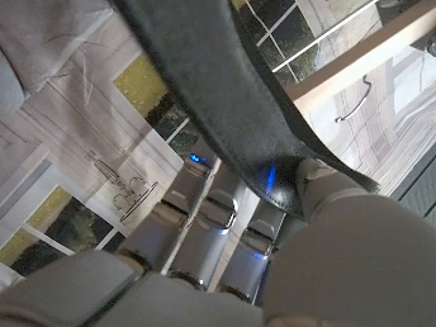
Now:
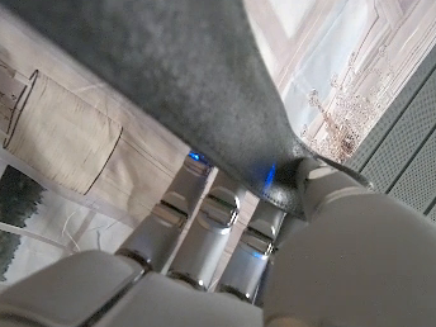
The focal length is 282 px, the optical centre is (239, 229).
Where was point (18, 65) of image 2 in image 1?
[148, 178]
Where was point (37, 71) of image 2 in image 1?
[157, 182]
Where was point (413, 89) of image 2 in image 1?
[395, 198]
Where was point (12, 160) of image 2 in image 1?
[122, 229]
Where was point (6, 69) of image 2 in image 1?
[142, 180]
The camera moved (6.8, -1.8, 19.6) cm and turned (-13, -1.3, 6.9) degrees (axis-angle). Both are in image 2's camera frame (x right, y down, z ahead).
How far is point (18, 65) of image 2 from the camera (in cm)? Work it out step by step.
Same point in image 1: (148, 178)
Lens distortion: small, but non-square pixels can throw off triangulation
Estimated depth ≈ 31.8 cm
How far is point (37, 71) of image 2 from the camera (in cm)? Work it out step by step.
Same point in image 1: (157, 182)
Lens distortion: small, but non-square pixels can throw off triangulation
Estimated depth ≈ 32.8 cm
